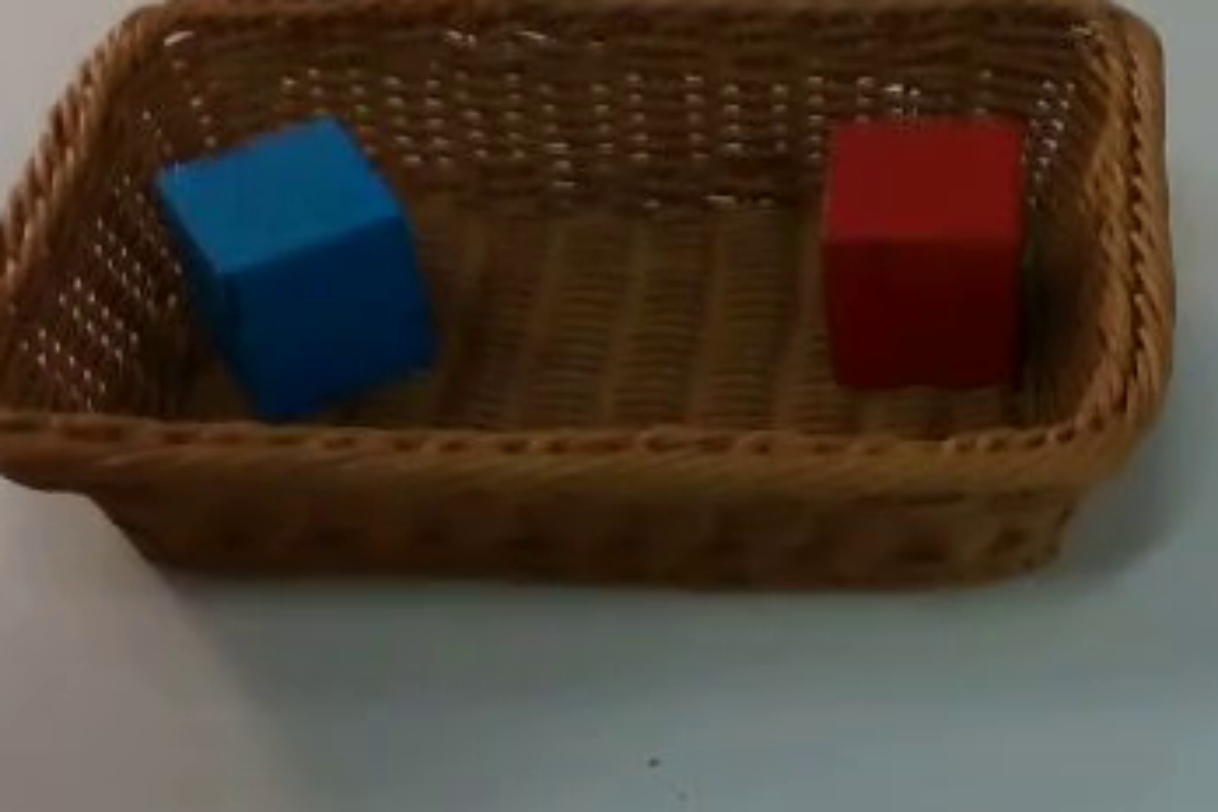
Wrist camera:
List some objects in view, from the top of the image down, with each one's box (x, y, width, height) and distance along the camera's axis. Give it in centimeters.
blue cube: [158, 119, 276, 301], 53.9 cm
red cube: [822, 119, 204, 269], 53.2 cm

